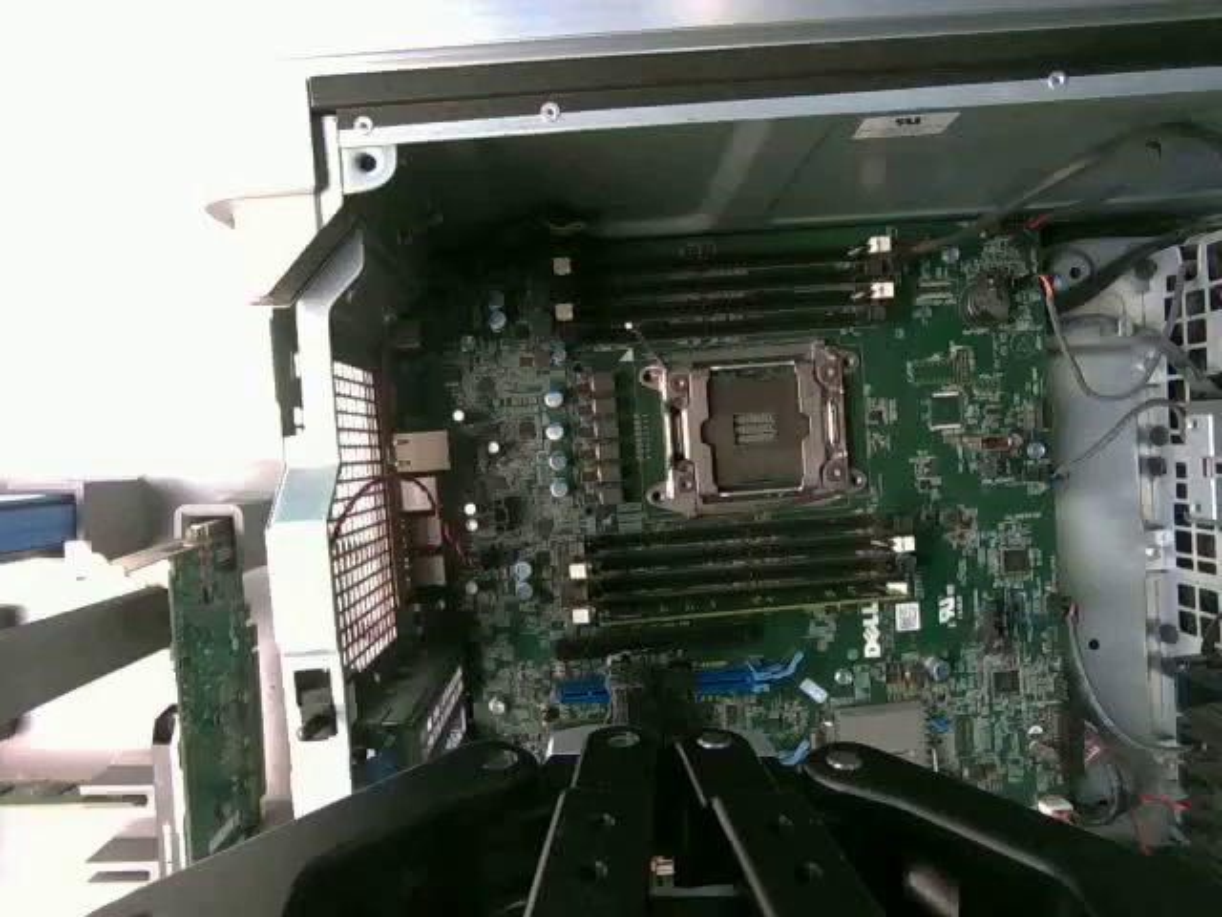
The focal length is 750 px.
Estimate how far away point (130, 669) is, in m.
0.36
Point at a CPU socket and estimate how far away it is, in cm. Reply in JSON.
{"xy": [757, 440], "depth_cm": 34.8}
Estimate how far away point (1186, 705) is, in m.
0.34
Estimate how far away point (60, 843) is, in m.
0.37
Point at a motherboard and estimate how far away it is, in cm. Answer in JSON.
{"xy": [739, 488], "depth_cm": 34.8}
